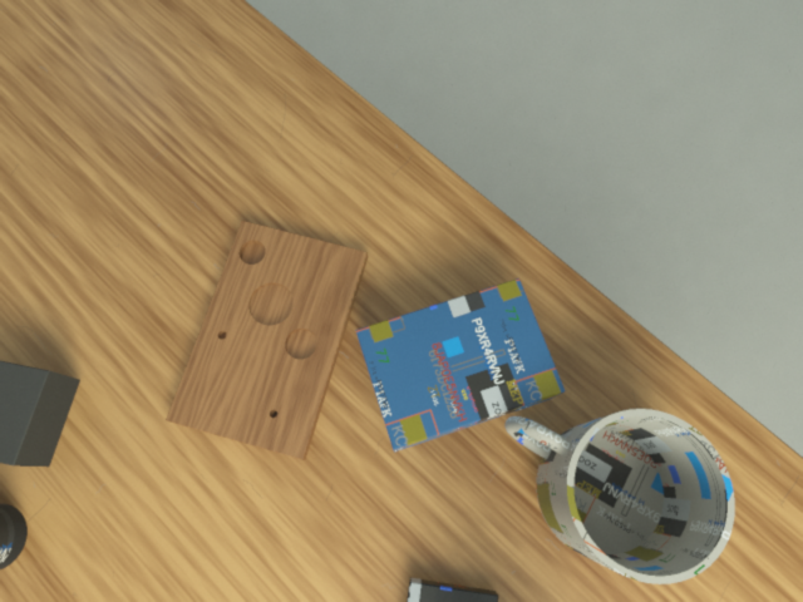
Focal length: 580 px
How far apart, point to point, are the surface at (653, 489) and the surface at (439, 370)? 179 millimetres
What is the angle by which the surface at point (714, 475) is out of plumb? 1 degree
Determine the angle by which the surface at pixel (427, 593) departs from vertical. 90 degrees
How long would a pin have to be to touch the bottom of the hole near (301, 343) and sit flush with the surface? 5 millimetres
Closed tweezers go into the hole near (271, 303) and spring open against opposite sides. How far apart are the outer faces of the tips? 34 millimetres
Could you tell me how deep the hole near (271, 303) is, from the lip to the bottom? 4 millimetres
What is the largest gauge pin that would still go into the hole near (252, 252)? 21 millimetres
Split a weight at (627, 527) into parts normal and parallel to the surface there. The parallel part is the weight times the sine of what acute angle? 0 degrees
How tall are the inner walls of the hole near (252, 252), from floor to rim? 8 millimetres
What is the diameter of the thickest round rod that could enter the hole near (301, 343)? 24 millimetres
